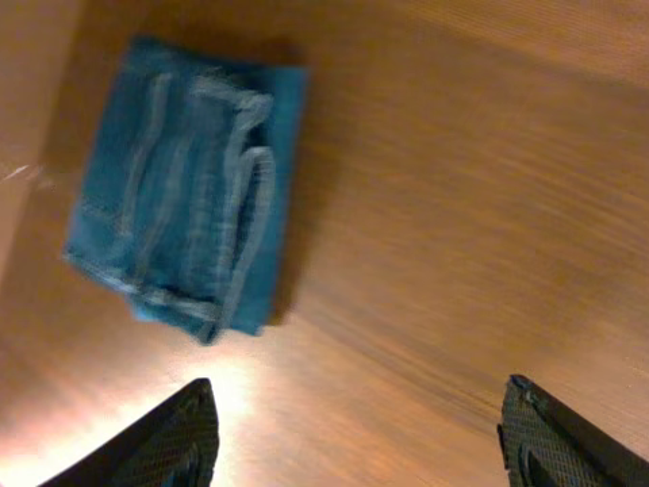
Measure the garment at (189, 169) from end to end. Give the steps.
Real size: about 22.5 cm
Endpoints: (160, 320), (212, 59)
Apparent size = sqrt((212 - 160)^2 + (320 - 59)^2) = 266 px
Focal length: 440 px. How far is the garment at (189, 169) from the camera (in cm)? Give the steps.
Distance from the camera = focal length * real size / apparent size = 440 * 22.5 / 266 = 37.2 cm
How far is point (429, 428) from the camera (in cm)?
35.0
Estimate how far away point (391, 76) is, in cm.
35.8
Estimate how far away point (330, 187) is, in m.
0.378
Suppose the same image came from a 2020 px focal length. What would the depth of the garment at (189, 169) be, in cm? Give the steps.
Distance from the camera = focal length * real size / apparent size = 2020 * 22.5 / 266 = 170.9 cm
